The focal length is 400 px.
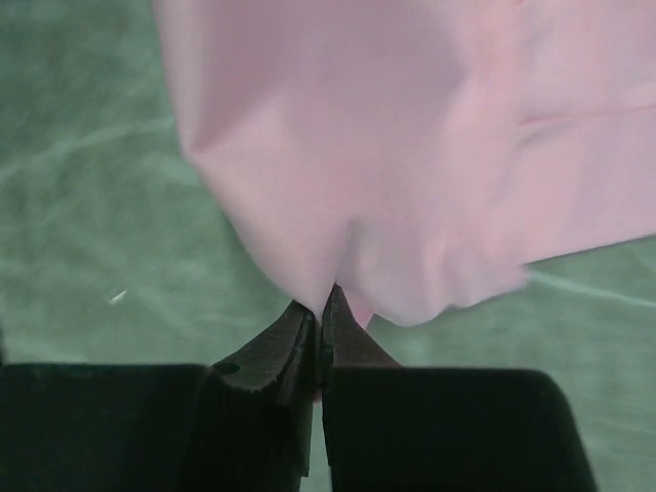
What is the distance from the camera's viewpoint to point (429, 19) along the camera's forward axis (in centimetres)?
20.0

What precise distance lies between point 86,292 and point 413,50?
226 millimetres

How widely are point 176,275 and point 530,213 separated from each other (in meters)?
0.202

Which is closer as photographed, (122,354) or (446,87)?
(446,87)

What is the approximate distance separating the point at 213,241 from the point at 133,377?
202mm

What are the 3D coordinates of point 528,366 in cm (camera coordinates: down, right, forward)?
(7.4, 11.7, 24.3)

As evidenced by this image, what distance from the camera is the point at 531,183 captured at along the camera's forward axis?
21.7 cm

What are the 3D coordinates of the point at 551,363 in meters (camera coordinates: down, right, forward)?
(0.072, 0.131, 0.243)

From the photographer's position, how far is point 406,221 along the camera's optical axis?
0.715 ft

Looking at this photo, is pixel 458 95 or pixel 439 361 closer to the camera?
pixel 458 95

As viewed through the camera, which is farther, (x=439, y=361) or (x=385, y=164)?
(x=439, y=361)

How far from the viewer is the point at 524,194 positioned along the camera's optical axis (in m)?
0.218

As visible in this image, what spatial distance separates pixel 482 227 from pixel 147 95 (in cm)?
19.6

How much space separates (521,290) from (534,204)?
0.169 feet

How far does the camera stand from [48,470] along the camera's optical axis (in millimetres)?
29

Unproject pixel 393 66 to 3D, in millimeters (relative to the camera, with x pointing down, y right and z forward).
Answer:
(-93, 30, 209)

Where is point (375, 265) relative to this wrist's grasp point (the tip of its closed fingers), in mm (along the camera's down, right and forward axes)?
(-7, 26, 65)

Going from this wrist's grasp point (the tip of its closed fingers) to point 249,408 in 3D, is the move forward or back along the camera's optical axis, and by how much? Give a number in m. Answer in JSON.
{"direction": "back", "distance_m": 0.102}

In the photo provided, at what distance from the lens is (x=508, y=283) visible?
232mm

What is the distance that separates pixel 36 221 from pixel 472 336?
0.260 metres

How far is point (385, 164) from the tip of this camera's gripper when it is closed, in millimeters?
97

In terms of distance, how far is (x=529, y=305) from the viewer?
0.237m

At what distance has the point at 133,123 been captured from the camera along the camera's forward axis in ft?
0.718

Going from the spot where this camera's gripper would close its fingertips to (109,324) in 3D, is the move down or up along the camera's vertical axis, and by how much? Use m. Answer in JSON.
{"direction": "down", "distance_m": 0.029}

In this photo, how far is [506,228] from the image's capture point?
0.222 m
